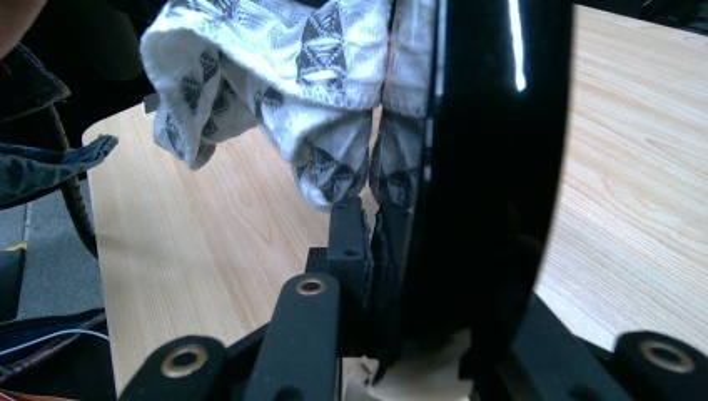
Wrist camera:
Input: Would you say the spot at x=628, y=194 or the spot at x=308, y=119 is farther from the camera?
Output: the spot at x=628, y=194
Input: Would you say the spot at x=22, y=309 or the spot at x=628, y=234 is farther from the camera?
Output: the spot at x=22, y=309
Input: Would you say the spot at x=627, y=243 or the spot at x=251, y=213 is farther from the camera?
Output: the spot at x=251, y=213
Input: From the spot at x=308, y=119, how far is the spot at x=628, y=234?
Output: 24 cm
Input: What is the distance between the camera and the spot at x=690, y=206?
Output: 24 cm
